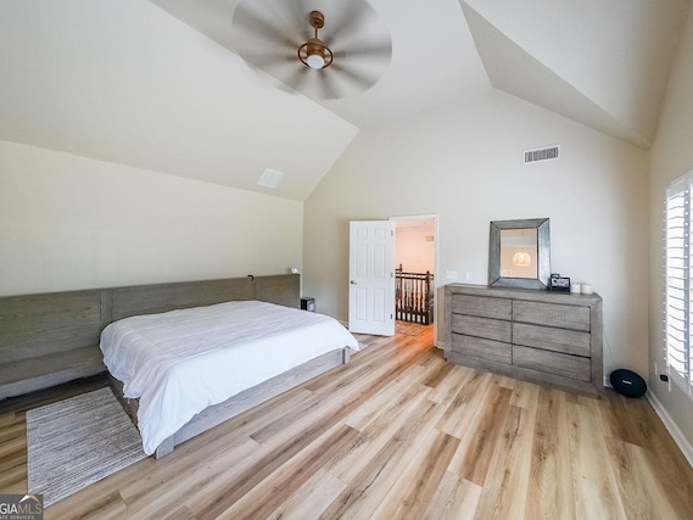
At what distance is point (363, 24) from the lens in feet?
5.96

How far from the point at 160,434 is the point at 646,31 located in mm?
4594

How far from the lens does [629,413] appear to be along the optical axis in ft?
8.10

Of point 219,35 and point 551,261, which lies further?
point 551,261

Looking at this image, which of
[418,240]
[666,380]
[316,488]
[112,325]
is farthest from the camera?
[418,240]

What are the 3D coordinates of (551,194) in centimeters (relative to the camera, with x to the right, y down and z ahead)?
(256, -82, 333)

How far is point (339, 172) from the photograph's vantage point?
17.9 feet

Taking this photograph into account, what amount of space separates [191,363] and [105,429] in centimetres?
104

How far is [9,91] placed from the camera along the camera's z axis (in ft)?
8.73

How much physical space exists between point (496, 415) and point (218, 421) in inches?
97.8

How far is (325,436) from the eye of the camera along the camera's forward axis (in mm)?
2242

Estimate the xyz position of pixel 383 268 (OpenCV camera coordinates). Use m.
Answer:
(0.66, 0.15, 4.79)

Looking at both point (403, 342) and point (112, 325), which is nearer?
point (112, 325)

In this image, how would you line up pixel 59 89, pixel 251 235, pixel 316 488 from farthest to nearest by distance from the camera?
pixel 251 235 → pixel 59 89 → pixel 316 488

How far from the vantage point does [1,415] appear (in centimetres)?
257

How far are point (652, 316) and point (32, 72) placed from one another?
21.0 feet

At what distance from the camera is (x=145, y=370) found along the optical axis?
225 cm

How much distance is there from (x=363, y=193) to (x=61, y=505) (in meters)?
4.83

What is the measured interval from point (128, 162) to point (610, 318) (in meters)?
6.29

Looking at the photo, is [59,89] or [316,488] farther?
[59,89]

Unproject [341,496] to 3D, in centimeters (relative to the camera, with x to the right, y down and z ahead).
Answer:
(-2, 145, 169)

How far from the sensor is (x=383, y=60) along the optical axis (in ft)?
6.77

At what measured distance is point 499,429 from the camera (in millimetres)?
2287
